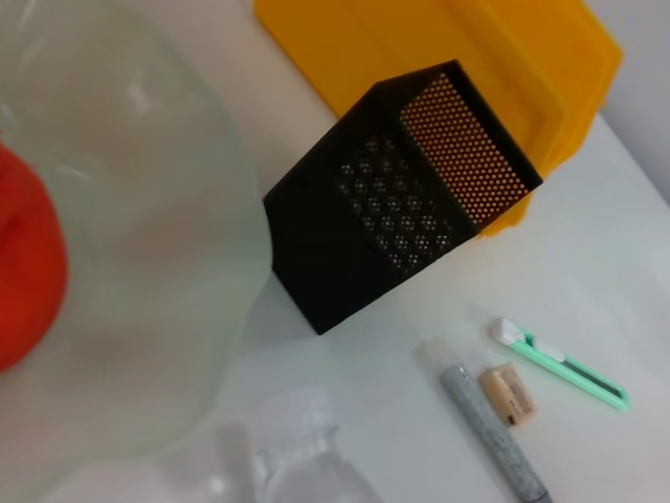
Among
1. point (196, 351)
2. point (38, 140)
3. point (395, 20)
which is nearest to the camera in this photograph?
point (196, 351)

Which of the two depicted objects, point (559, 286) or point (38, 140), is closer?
point (38, 140)

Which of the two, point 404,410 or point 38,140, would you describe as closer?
point 38,140

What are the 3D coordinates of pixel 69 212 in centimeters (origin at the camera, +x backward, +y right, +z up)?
(-27.2, -10.9, 1.8)

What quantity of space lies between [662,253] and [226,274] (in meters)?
0.50

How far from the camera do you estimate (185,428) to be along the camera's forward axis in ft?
0.82

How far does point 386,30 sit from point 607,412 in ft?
0.95

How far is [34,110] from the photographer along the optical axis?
0.920ft

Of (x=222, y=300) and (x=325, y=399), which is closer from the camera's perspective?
(x=222, y=300)

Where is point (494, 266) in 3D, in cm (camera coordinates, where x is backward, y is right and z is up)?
(-43.9, 11.4, -0.9)

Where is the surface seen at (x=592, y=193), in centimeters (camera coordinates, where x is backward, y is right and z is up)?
(-57.8, 23.7, 5.4)

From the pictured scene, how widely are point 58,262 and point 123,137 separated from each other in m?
0.08

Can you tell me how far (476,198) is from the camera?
0.32m

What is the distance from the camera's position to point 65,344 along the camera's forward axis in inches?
9.62

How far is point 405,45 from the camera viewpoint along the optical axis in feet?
1.21

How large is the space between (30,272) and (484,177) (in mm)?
208

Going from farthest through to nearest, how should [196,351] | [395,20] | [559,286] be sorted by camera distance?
[559,286]
[395,20]
[196,351]

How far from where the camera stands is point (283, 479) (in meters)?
0.27

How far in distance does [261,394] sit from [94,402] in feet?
0.25

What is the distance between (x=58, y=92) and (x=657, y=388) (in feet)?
1.48

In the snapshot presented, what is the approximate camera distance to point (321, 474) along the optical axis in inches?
11.26

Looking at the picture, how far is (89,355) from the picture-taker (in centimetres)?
24.6

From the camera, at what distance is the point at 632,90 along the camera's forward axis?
0.69m
